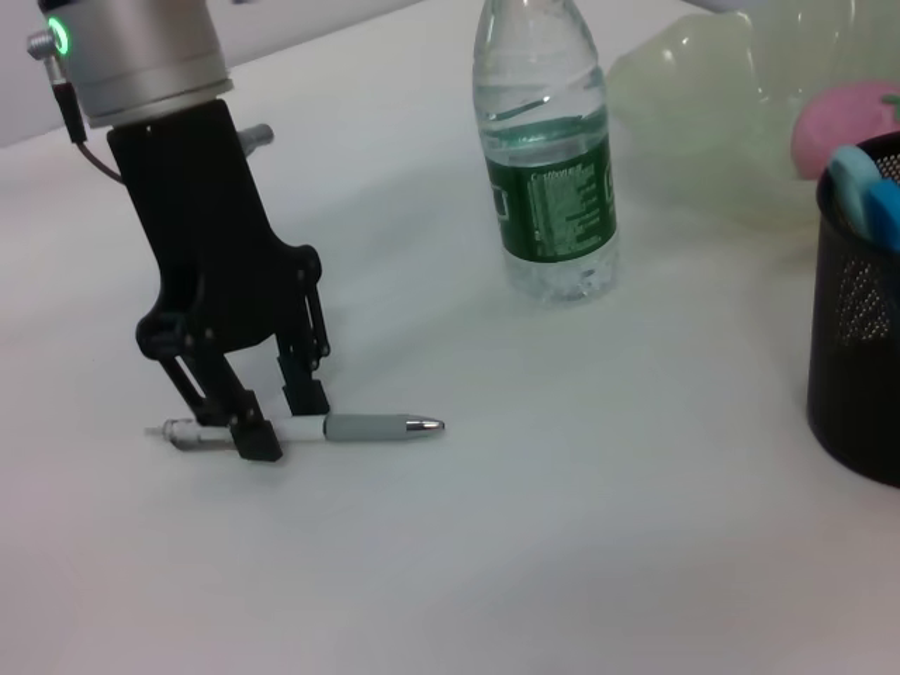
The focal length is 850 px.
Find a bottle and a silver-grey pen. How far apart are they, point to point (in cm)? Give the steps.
Bottle: pixel (539, 87), depth ≈ 36.6 cm
Silver-grey pen: pixel (186, 435), depth ≈ 40.7 cm
Gap in the image plane ≈ 22.4 cm
Depth gap = 40.7 - 36.6 = 4.1 cm
Distance = √(gap in the image plane² + depth gap²) = √(22.4² + 4.1²) = 22.8 cm
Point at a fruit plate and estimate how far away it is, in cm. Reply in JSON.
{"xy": [708, 99], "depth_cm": 53.8}
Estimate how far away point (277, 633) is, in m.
0.319
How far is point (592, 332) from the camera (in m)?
0.415
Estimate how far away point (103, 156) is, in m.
0.710
